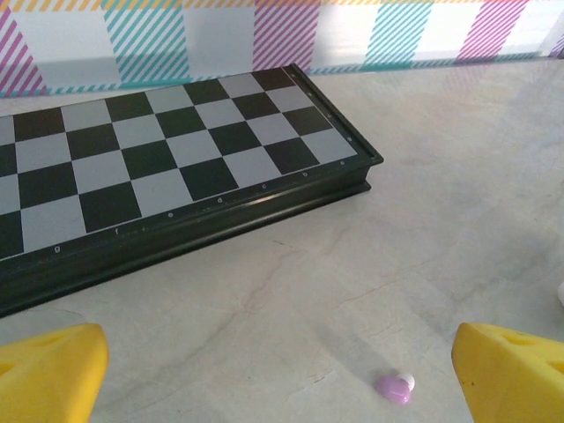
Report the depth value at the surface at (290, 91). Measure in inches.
14.9 in
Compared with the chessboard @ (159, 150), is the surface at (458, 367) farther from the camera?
no
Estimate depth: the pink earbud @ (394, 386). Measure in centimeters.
23.1 cm
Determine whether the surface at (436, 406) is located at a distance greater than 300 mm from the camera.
no
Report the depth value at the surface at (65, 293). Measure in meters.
0.256 m
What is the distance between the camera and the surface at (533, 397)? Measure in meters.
0.065 m
